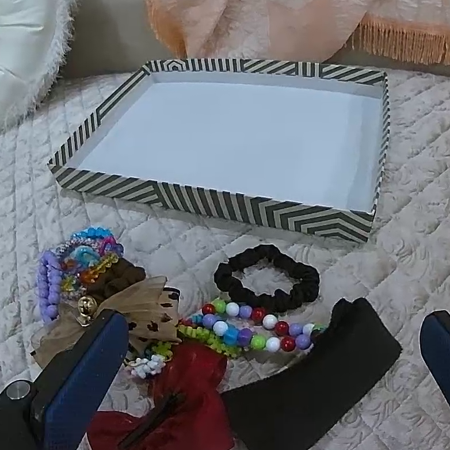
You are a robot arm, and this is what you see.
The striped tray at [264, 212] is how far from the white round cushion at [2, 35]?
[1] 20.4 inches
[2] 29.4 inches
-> [1]
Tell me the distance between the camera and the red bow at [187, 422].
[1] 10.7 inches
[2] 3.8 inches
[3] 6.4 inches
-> [3]
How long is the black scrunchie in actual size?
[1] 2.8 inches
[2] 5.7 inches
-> [1]
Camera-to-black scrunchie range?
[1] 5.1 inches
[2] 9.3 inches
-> [2]
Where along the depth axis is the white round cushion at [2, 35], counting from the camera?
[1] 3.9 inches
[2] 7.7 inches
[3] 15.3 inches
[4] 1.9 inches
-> [3]
